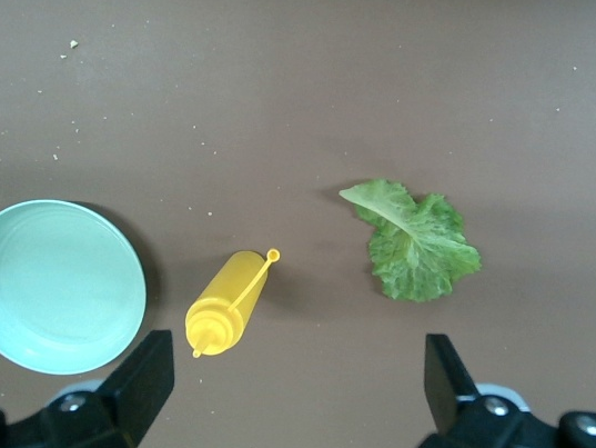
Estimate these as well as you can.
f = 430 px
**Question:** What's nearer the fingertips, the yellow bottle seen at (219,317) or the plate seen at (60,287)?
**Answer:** The yellow bottle.

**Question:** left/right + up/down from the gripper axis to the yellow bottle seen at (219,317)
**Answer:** Left: 7.6 cm, down: 6.2 cm.

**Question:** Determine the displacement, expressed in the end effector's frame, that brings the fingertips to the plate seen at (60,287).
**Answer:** Left: 29.3 cm, down: 9.1 cm, forward: 31.3 cm.

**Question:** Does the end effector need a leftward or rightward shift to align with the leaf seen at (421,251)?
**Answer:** Right.

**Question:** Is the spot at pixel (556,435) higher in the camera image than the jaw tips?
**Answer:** No.

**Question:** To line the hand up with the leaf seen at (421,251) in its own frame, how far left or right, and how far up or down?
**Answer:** Right: 11.0 cm, down: 4.5 cm.

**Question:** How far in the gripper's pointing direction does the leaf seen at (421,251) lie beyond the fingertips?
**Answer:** Roughly 29.3 cm.

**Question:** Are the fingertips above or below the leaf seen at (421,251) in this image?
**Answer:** Below.

